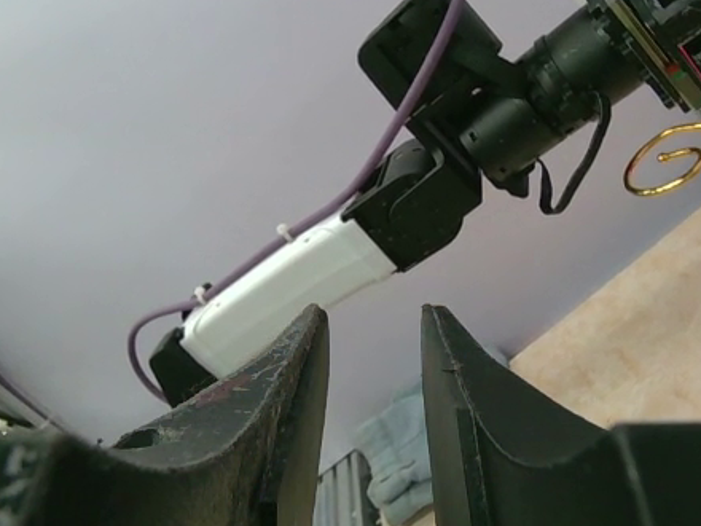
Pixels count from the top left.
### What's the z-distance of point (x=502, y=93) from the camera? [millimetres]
Estimated at 352 mm.

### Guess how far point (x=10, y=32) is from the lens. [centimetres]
Maybe 76.7 cm.

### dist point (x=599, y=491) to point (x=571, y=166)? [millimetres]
Around 884 mm, point to point.

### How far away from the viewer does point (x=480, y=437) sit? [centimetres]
About 7.3 cm.

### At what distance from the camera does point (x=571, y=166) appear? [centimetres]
Roughly 85.8 cm.

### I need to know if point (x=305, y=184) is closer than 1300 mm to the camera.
yes

